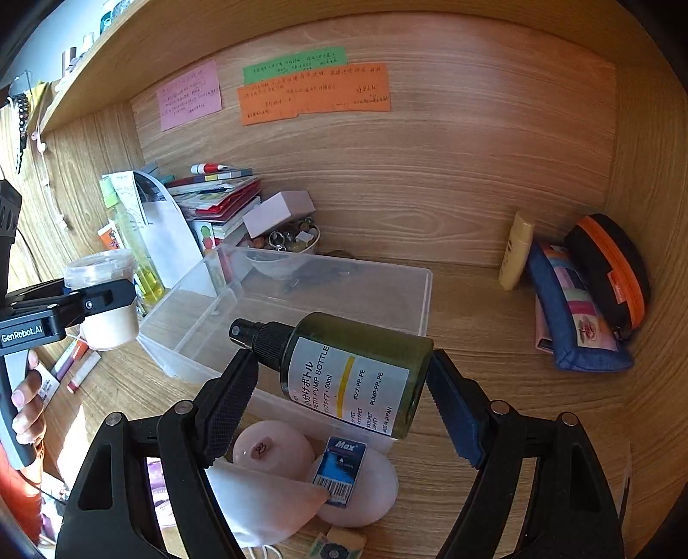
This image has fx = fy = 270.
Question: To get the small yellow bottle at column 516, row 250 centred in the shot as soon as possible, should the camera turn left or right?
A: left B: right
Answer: B

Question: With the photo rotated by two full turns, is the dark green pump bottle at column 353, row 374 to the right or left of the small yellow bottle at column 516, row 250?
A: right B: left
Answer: B

